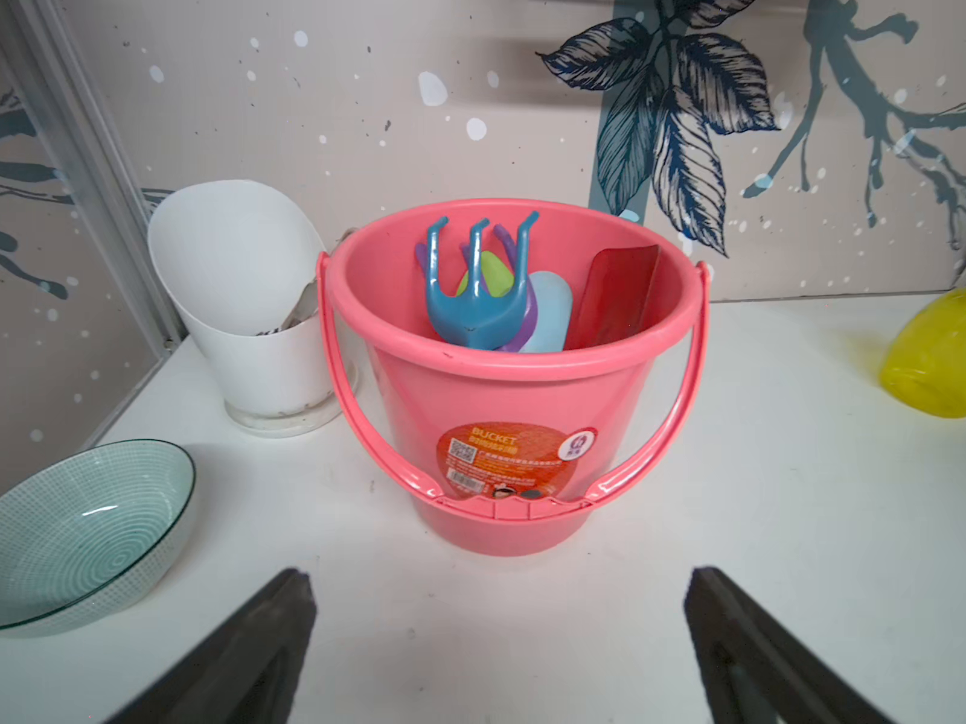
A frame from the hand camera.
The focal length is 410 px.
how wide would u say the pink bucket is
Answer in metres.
Just about 0.211 meters.
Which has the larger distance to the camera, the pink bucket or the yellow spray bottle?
The yellow spray bottle is more distant.
